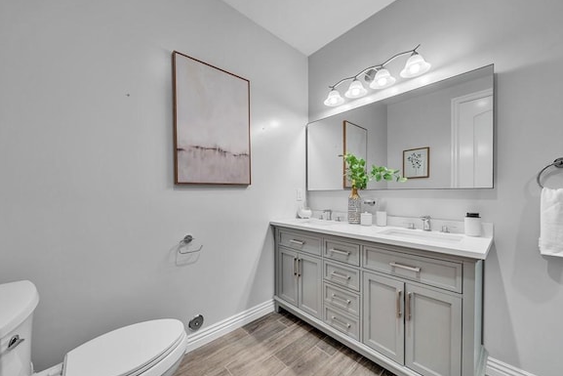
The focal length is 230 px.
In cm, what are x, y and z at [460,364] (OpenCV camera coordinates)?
(87, 86, 107)

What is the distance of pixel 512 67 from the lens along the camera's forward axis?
4.33 ft

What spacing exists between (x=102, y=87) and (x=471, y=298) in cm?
220

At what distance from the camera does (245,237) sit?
1.95 meters

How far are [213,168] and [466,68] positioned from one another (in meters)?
1.82

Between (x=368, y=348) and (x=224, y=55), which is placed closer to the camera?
(x=368, y=348)

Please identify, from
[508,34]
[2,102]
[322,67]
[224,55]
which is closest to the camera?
[2,102]

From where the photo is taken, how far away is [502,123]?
135 centimetres

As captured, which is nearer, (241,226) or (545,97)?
(545,97)

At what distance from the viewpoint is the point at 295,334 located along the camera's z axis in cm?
179

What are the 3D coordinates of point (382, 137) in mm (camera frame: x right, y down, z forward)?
(838, -417, 1915)

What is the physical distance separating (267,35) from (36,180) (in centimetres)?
200

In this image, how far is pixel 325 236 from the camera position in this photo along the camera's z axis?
168cm

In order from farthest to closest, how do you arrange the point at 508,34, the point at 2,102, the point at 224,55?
1. the point at 224,55
2. the point at 508,34
3. the point at 2,102

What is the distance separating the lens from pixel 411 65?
160cm

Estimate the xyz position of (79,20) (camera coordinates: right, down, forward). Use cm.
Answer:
(-107, -88, 128)

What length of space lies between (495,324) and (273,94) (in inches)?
92.4

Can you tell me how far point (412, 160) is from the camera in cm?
172

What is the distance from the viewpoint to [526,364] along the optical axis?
1.24 metres

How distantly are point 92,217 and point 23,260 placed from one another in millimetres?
313

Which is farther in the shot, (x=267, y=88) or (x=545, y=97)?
(x=267, y=88)

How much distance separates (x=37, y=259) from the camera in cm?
114

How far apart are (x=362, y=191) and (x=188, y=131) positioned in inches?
58.2
